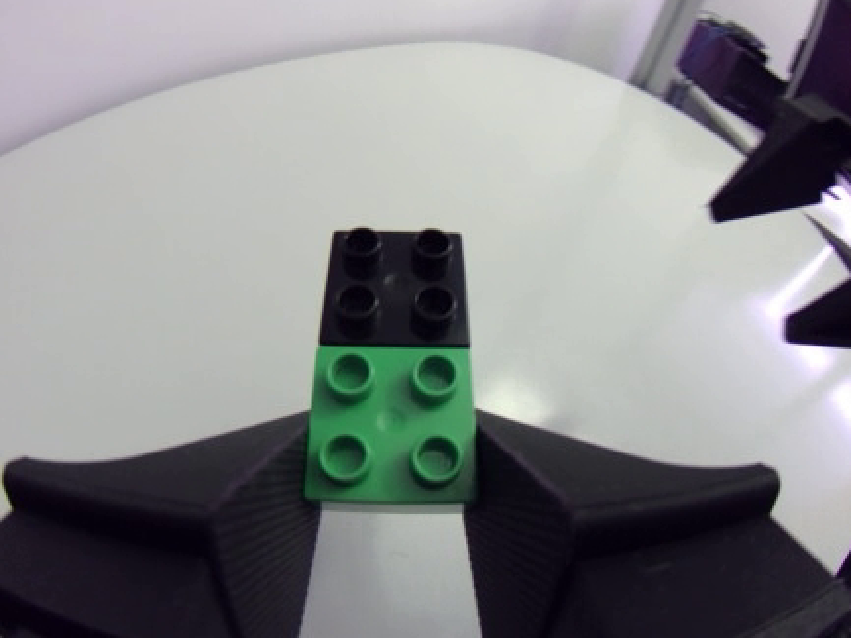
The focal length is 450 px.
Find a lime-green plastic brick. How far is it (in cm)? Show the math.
Position in the image: (394, 399)
Edges: (309, 424), (474, 424)
Apparent span = 474 - 309 = 165 px
Real span ≈ 3.3 cm
Distance from the camera = focal length * real span / apparent span = 450 * 3.3 / 165 = 9.0 cm
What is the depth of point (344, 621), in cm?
13.8
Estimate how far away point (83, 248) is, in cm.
22.8
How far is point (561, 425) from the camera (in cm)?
21.2
